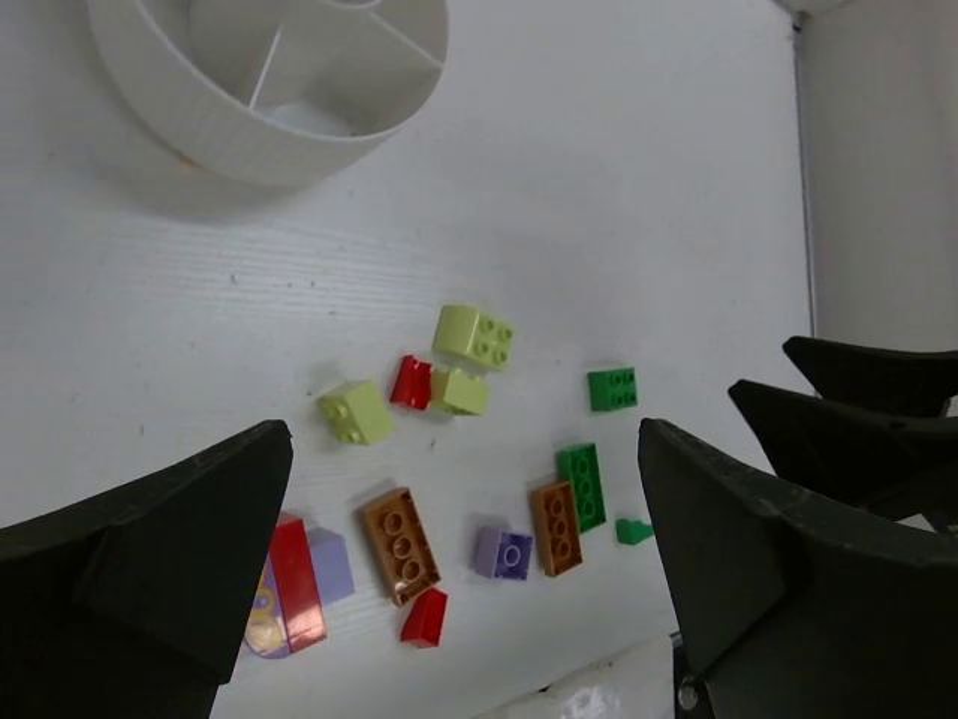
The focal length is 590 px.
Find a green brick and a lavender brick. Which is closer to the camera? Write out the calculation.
Green brick: at (577, 460), depth ≈ 44.1 cm
Lavender brick: at (503, 553), depth ≈ 38.3 cm
Compare the depths: 38.3 < 44.1
Closer to the camera: lavender brick
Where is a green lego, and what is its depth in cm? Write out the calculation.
Position in the image: (467, 333)
Edges: (439, 323), (511, 349)
Span in pixels = √((511 - 439)² + (349 - 323)²) = 77 px
Physical span ≈ 5.2 cm
Depth = focal length × physical span / span in pixels = 590 × 5.2 / 77 = 39.8 cm
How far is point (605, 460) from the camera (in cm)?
47.7
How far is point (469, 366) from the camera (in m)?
0.397
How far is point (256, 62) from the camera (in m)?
0.248
